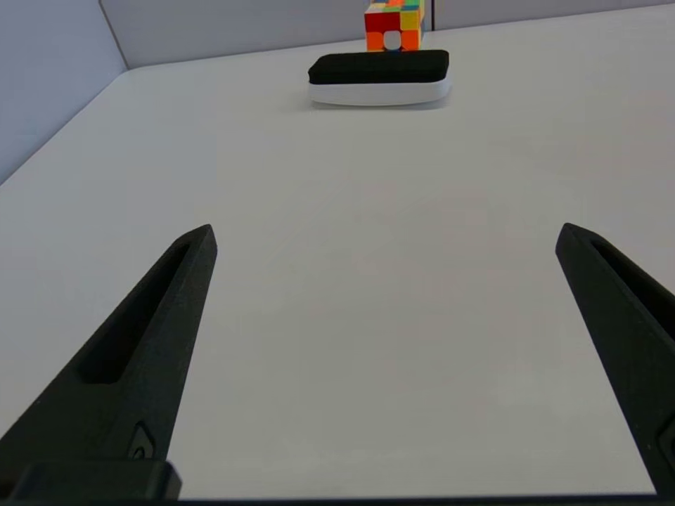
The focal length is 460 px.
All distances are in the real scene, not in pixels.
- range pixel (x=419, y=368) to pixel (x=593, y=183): 18 centimetres
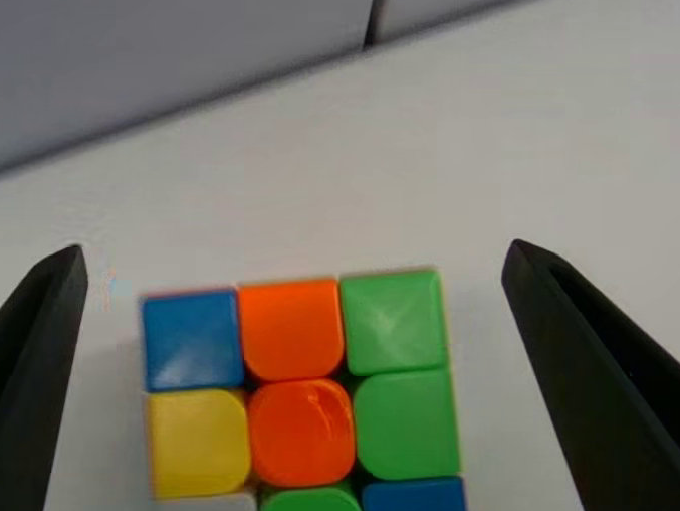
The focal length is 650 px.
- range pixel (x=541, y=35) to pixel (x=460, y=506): 15 centimetres
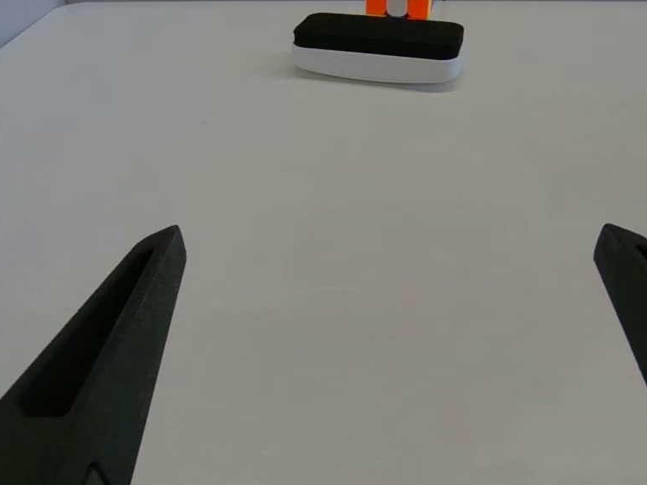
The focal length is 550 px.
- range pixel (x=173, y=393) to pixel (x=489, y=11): 51 centimetres
